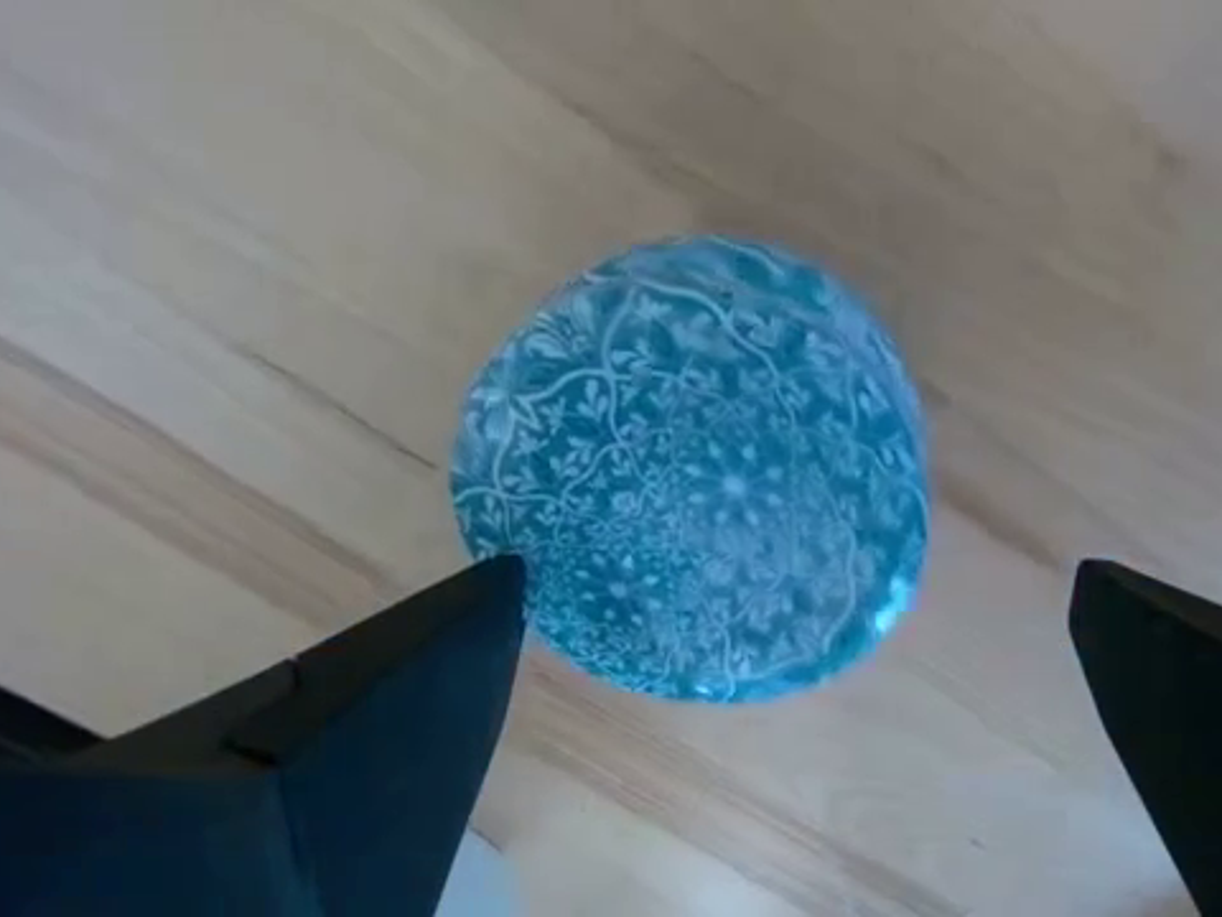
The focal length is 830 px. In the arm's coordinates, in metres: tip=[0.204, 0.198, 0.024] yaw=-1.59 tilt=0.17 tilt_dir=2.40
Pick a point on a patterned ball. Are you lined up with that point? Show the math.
Patterned ball: at (691, 469)
Where the gripper would land: (810, 595)
Gap right in the image ≈ -0.015 m
Gap up in the image ≈ 0.021 m
Image right, in the arm's axes = (cos(yaw), sin(yaw)) = (cos(-1.59), sin(-1.59)) = (-0.019, -1.000)
Image up, in the arm's axes = (-sin(yaw), cos(yaw)) = (1.000, -0.019)
Move = gap right · image right + gap up · image up = -0.015 · (-0.019, -1.000) + 0.021 · (1.000, -0.019) = (0.021, 0.015) m
Target = tip + move = (0.204, 0.198) + (0.021, 0.015) = (0.225, 0.213) m
Length of the move = √(0.021² + 0.015²) = 0.026 m
Lined up (within 0.02 m)? 0.026 ≥ 0.02, so no
